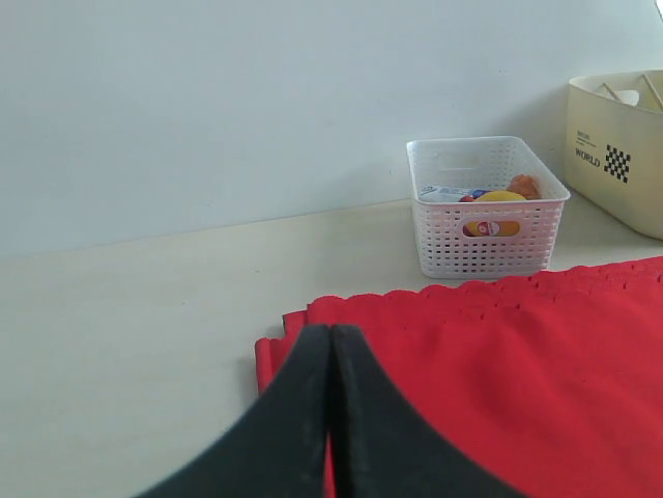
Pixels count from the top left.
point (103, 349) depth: 47 cm
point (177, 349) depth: 46 cm
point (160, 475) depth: 35 cm
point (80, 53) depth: 56 cm
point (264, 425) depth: 7 cm
